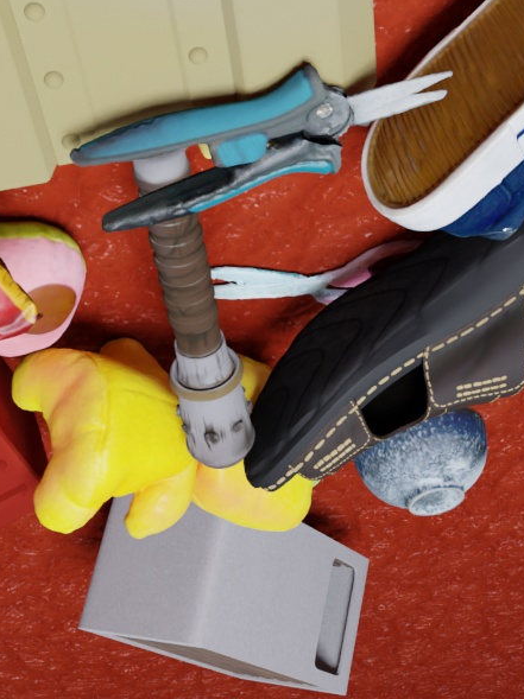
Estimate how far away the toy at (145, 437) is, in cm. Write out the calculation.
Edges: (38, 484), (315, 482)
Real span ≈ 17.3 cm
Apparent span = √((315 - 38)² + (484 - 482)²) = 277 px
Focal length ≈ 1090 px
Depth = focal length × real span / apparent span = 1090 × 17.3 / 277 = 68.1 cm
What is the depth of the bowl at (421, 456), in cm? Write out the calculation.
Edges: (364, 483), (486, 429)
Real span ≈ 11.0 cm
Apparent span = √((486 - 364)² + (483 - 429)²) = 133 px
Depth = focal length × real span / apparent span = 1090 × 11.0 / 133 = 90.2 cm
